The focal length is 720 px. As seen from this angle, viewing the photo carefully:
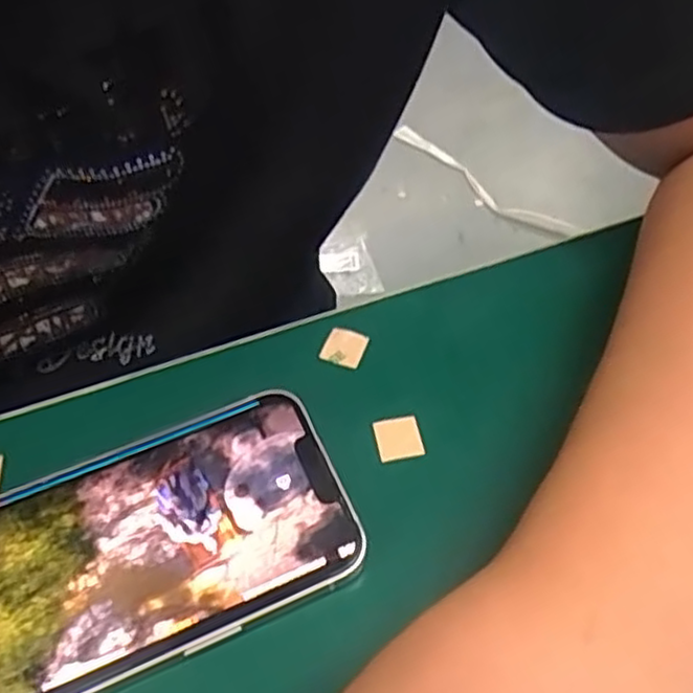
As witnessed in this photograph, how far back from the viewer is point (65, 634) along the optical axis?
20.4 centimetres

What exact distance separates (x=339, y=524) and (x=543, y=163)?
4.883 feet

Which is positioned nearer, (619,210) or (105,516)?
(105,516)

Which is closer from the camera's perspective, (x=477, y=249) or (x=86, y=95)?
(x=86, y=95)

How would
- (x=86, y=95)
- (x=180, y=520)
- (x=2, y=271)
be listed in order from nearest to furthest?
1. (x=86, y=95)
2. (x=180, y=520)
3. (x=2, y=271)

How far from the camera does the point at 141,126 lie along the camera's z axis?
211 millimetres

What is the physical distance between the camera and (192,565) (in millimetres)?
215

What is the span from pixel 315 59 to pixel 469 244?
1175mm

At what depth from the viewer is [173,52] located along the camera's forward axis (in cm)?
19.9

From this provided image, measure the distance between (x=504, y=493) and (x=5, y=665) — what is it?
156mm

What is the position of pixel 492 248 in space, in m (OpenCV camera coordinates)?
(0.275, -0.184, 1.351)

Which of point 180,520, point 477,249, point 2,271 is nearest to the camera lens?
point 180,520

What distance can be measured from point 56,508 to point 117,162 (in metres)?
0.11

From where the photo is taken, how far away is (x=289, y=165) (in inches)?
9.43

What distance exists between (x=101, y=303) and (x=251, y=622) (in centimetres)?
14.2

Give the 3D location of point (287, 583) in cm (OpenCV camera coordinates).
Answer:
(-1.7, 6.9, 21.0)

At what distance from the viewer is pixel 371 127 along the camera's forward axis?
0.24m

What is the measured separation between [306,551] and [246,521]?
0.069 ft

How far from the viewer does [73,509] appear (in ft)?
0.75

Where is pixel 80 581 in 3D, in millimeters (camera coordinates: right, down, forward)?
(-79, 70, 214)

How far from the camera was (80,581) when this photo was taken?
214 millimetres

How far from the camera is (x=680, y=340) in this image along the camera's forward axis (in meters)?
0.20
